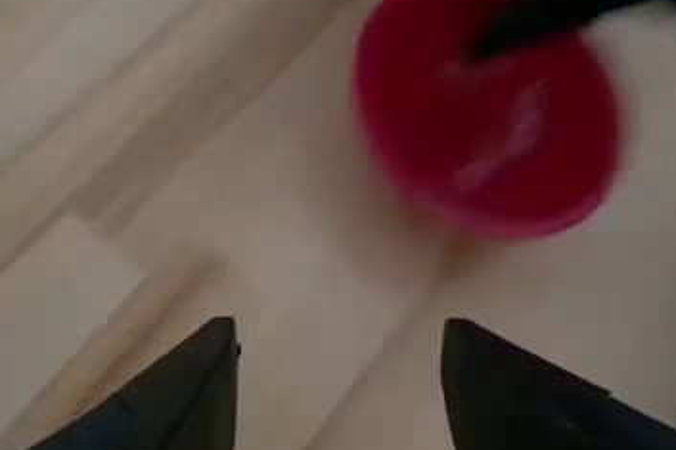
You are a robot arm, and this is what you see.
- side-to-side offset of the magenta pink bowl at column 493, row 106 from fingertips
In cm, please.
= 7 right
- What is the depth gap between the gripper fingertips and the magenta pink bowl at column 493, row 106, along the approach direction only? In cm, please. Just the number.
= 18
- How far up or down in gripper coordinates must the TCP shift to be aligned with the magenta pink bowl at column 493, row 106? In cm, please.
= 2 up
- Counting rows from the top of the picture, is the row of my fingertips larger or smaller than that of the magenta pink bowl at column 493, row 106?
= larger
